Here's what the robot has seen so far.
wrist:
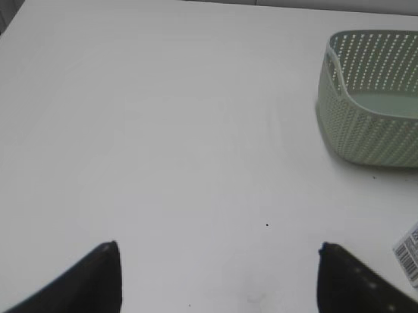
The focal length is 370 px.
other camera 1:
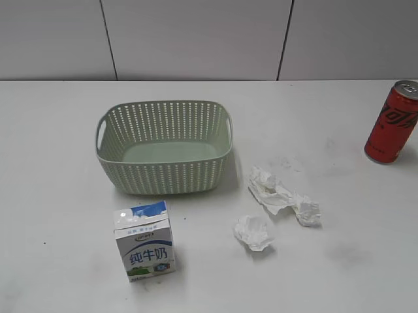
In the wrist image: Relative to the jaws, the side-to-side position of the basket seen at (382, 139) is 0.166 m right.
